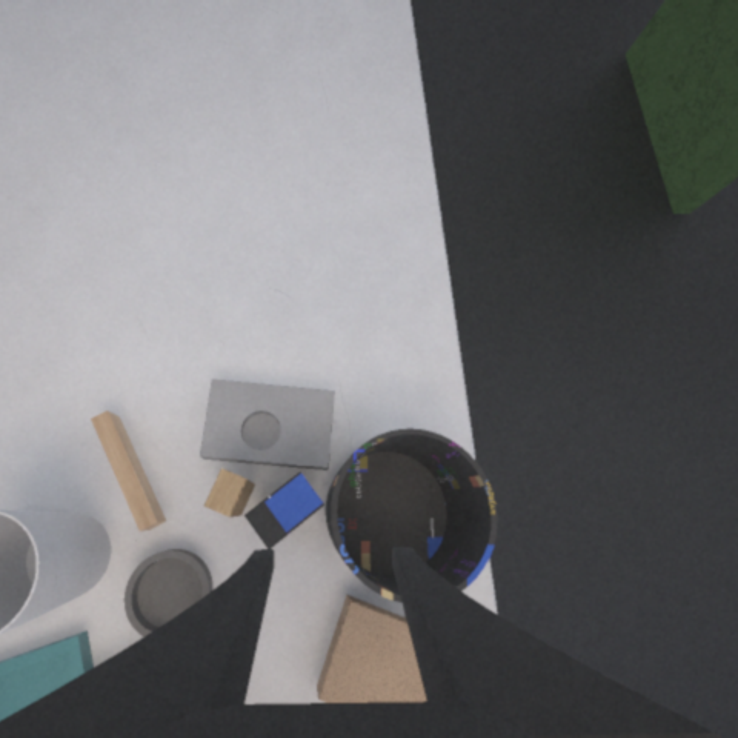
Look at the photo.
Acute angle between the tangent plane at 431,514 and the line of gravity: 90°
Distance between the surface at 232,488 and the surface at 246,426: 76 mm
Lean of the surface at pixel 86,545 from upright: 2°
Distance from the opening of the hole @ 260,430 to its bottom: 12 mm
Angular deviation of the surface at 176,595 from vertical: 90°
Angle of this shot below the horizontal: 71°
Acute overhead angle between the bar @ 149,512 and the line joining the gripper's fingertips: 62°
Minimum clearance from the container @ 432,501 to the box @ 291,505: 4 mm
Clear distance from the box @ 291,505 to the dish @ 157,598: 47 mm
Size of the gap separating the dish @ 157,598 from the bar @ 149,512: 17 mm
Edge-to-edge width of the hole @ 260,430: 28 mm
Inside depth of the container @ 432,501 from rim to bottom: 76 mm
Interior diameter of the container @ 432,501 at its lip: 89 mm
